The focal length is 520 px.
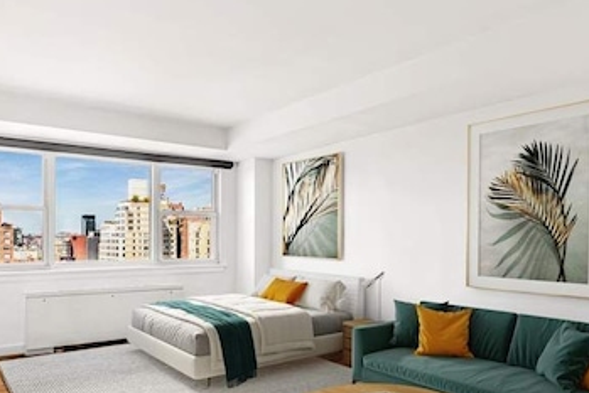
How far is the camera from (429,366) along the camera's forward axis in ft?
11.7

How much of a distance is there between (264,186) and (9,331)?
335 centimetres

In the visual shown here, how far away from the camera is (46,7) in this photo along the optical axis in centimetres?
329

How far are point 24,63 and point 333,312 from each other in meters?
3.46

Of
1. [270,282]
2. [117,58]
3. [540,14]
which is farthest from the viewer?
[270,282]

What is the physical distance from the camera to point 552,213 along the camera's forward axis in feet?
12.0

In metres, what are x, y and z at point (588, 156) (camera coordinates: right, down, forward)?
(2.06, -0.28, 3.50)

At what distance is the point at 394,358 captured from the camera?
12.7 ft

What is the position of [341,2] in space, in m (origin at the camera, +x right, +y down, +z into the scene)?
(0.28, -1.10, 3.09)

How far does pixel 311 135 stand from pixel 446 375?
3.00m

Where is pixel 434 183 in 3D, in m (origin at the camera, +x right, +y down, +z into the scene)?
(1.31, -0.12, 4.73)

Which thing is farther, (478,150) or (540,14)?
(478,150)

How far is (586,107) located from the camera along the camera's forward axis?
3.54 meters

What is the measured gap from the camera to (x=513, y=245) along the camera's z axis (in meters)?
3.94

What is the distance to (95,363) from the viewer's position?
5.16 meters

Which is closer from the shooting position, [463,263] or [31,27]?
[31,27]

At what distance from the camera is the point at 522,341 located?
11.6ft

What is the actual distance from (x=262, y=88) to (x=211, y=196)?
289cm

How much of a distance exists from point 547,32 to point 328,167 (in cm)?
324

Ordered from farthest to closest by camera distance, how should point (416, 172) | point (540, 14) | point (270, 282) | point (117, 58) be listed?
point (270, 282) > point (416, 172) > point (117, 58) > point (540, 14)

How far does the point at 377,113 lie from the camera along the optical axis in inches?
182

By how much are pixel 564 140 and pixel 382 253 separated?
2180 millimetres

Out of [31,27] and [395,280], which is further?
[395,280]
